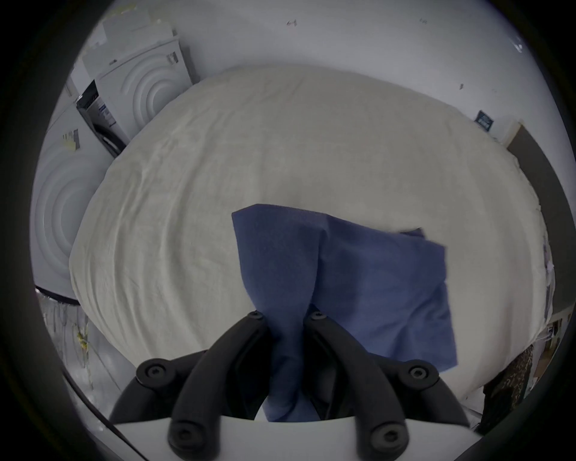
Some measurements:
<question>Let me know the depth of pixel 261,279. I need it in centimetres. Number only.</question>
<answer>10</answer>
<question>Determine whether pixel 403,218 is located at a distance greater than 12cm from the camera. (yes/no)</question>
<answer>Yes</answer>
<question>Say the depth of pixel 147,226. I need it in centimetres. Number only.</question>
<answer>22</answer>
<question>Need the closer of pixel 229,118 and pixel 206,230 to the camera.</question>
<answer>pixel 206,230</answer>
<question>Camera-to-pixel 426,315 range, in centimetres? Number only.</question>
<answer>15</answer>
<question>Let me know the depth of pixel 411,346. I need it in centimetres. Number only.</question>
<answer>13</answer>
